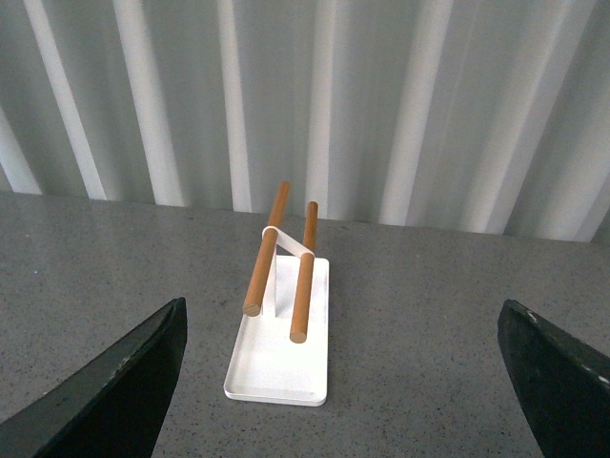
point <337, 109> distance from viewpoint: 59.9 centimetres.
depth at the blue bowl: Not in the image.
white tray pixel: <281, 358>
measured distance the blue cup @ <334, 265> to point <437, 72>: Not in the image.
